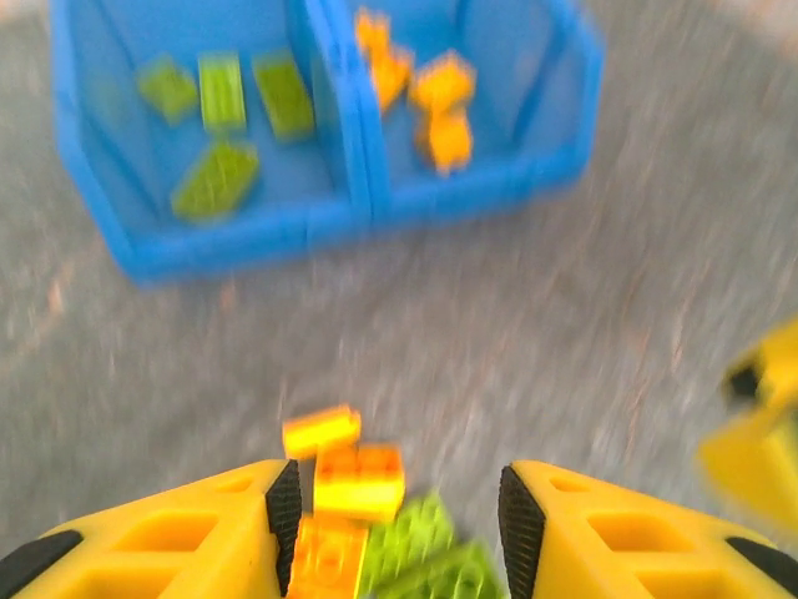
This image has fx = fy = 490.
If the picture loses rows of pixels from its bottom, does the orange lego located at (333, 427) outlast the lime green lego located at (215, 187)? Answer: no
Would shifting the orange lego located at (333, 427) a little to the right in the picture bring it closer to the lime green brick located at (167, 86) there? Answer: no
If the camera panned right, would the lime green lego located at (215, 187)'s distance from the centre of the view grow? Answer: yes
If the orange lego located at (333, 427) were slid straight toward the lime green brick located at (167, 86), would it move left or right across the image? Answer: left
